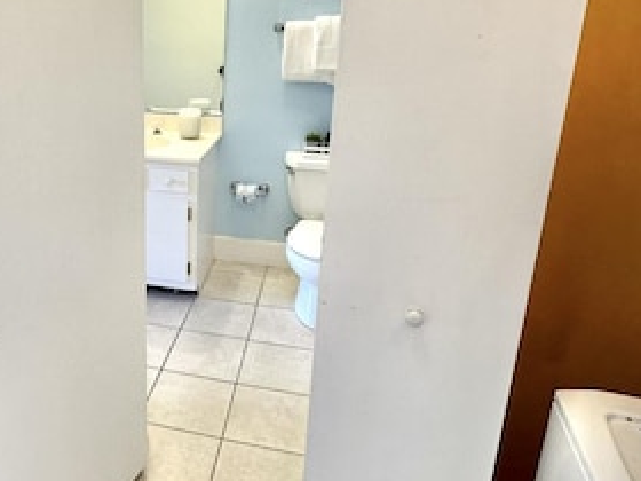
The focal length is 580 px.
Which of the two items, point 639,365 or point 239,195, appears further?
point 239,195

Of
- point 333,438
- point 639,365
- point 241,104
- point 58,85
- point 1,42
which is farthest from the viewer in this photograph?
point 241,104

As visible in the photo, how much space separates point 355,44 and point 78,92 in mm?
621

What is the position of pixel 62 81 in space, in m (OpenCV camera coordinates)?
(-0.55, -0.34, 1.13)

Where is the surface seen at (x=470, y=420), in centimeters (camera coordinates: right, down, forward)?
(26, 33, 129)

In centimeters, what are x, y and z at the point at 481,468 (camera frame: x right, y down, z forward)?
(28, 42, 133)

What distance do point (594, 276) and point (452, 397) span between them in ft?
1.68

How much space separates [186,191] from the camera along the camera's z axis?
8.46 ft

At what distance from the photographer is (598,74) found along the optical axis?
54.9 inches

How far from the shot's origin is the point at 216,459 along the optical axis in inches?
79.5

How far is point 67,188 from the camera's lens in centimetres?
123

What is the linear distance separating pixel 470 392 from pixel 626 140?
0.64 meters

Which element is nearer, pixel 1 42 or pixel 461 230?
pixel 1 42

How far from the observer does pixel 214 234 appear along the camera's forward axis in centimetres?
315

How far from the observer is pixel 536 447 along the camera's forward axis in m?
1.78

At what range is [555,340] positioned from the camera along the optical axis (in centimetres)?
163

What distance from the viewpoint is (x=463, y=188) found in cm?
110

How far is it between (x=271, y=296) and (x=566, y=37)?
2150mm

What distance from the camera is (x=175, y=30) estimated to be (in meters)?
2.74

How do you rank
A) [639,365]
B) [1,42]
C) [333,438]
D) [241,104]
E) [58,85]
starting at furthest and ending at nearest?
[241,104], [639,365], [333,438], [58,85], [1,42]

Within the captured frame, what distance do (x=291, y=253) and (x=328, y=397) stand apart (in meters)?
1.29

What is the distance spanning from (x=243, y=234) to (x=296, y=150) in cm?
56

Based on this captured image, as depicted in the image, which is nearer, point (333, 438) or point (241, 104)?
point (333, 438)
